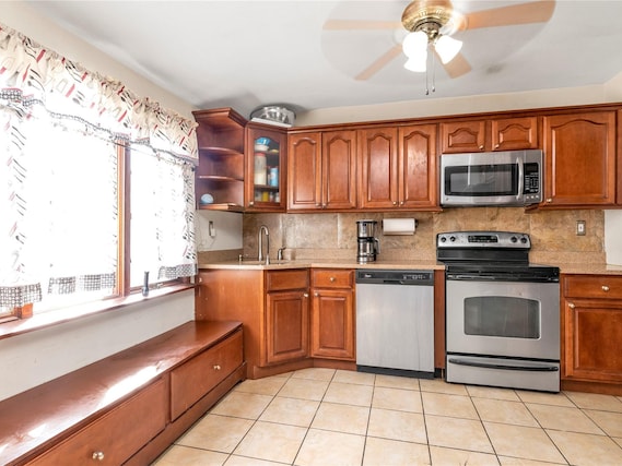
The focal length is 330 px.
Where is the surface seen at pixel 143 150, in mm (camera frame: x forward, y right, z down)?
(2233, -1132, -563)

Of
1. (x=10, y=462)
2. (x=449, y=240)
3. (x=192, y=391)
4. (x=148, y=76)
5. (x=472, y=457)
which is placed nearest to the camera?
(x=10, y=462)

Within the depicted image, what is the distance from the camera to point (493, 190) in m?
2.67

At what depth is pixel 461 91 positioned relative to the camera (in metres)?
2.84

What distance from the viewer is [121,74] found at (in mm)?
2191

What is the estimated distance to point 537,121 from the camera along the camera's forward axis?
260cm

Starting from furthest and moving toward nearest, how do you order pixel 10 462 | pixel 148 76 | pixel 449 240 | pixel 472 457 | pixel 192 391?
pixel 449 240 → pixel 148 76 → pixel 192 391 → pixel 472 457 → pixel 10 462

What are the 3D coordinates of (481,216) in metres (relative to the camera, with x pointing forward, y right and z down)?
(2.98, 1.56, -0.15)

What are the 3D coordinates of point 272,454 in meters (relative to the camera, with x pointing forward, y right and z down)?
(1.70, -0.20, 1.15)

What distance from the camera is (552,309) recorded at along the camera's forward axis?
7.79ft

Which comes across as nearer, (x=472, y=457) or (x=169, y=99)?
(x=472, y=457)

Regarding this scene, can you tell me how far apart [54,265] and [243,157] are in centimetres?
172

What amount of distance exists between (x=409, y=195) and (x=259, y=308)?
1.59m

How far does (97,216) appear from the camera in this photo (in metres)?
1.92

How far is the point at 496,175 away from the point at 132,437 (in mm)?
2963

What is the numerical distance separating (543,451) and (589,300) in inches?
46.1

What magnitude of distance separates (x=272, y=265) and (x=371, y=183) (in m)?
1.14

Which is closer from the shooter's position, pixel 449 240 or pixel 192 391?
pixel 192 391

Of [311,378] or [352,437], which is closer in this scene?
[352,437]

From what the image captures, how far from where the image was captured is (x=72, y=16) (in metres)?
1.74

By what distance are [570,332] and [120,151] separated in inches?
132

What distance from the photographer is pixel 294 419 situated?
2030 millimetres

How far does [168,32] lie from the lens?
1926mm
